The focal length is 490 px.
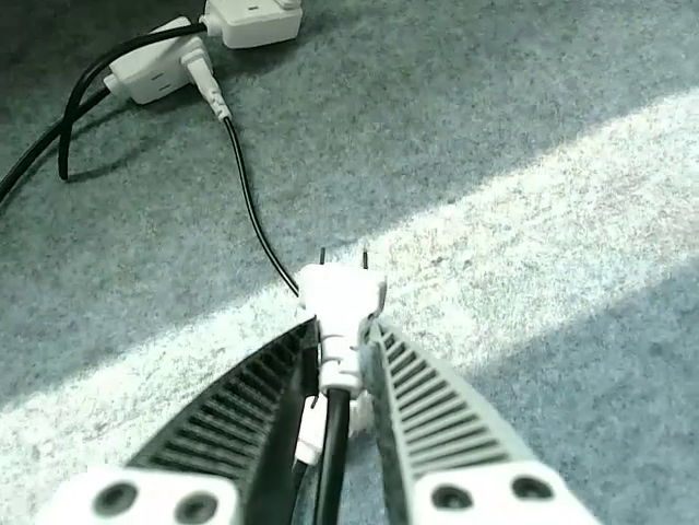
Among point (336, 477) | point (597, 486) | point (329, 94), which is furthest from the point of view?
point (329, 94)

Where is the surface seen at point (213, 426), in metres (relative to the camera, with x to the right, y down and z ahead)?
(-0.024, 0.029, 0.088)

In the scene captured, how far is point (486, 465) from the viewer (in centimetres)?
7.9

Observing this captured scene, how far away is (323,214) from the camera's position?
260 mm

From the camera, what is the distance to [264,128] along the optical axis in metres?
0.277

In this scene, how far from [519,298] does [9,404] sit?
0.250m

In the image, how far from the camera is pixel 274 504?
0.295 ft

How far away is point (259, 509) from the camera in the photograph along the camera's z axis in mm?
80

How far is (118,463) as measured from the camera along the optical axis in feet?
0.734

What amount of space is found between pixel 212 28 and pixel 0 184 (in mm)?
139

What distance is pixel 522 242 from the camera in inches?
10.04

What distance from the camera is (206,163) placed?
0.270m

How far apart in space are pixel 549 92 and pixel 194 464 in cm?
27.9

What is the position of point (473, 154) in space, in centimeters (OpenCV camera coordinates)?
(6.8, -5.9, 27.1)

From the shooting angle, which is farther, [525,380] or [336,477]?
[525,380]

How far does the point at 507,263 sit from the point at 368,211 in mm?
76

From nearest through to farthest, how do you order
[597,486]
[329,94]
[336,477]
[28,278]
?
1. [336,477]
2. [597,486]
3. [28,278]
4. [329,94]

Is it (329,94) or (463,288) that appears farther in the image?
(329,94)

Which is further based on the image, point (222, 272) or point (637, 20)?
point (637, 20)

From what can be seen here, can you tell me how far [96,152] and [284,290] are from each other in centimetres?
13.2

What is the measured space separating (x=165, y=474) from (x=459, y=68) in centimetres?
27.6

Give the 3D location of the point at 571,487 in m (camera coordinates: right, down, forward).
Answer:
(0.100, 0.100, 0.221)

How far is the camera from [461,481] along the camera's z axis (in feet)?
0.239
